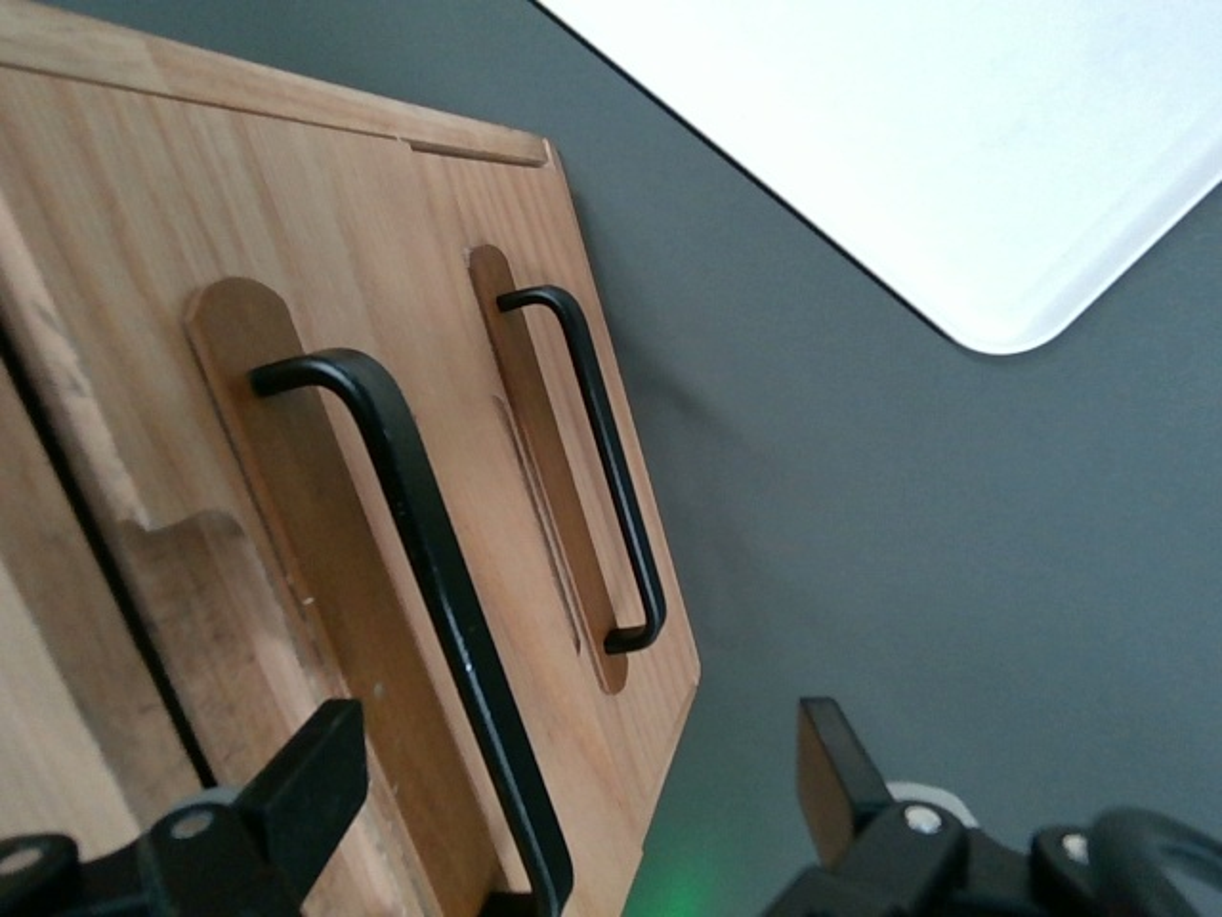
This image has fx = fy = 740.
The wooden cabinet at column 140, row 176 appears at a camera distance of 154 mm.
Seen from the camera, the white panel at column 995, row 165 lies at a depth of 347 mm.
